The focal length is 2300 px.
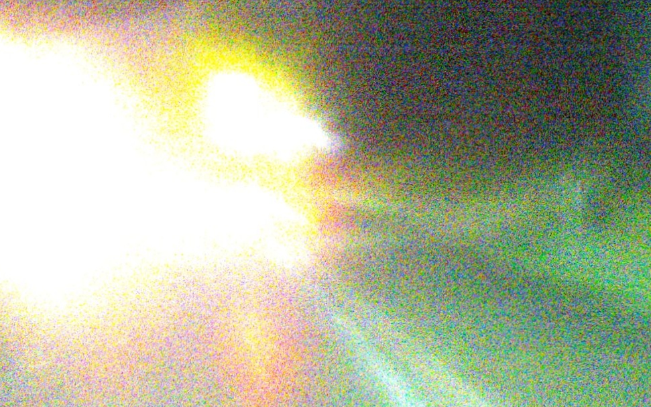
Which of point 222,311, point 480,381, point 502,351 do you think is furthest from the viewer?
point 222,311

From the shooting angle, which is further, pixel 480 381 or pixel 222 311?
pixel 222 311

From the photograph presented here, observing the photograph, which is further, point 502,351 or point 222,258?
point 222,258

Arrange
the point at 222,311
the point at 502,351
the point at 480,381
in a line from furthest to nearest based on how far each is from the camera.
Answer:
the point at 222,311 → the point at 502,351 → the point at 480,381

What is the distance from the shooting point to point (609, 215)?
3243cm

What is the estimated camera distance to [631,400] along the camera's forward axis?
13.1 meters

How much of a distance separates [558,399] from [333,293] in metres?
12.5

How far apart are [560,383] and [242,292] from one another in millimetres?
11366

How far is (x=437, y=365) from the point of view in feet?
54.5

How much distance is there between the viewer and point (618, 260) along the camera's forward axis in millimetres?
26454

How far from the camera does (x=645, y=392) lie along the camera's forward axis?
13.8 m

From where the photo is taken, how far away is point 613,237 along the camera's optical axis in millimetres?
30038

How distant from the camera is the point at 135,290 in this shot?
2535 centimetres

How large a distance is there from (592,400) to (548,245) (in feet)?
60.9

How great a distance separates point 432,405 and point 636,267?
37.3ft

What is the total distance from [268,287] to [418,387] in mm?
10452

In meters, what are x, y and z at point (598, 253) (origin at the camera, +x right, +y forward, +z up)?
(3.36, 28.48, -0.60)

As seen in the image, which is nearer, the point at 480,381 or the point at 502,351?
the point at 480,381

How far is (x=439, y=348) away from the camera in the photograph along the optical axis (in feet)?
56.8

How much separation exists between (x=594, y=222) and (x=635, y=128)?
11.2 m

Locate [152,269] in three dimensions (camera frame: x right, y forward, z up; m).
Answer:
(-1.93, 25.52, -0.72)

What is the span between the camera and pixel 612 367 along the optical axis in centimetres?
1498

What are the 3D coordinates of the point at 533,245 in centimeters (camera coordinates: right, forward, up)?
(287, 3197, -57)
